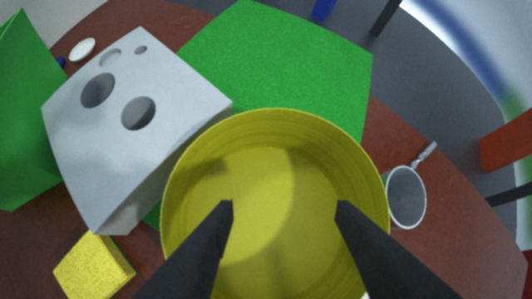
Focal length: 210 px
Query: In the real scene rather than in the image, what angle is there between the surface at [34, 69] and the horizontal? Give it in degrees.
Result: 90
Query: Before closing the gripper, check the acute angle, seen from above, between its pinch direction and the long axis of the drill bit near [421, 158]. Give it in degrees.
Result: 29
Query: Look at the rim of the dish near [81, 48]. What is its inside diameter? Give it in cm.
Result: 6
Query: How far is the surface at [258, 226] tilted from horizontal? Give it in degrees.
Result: 0
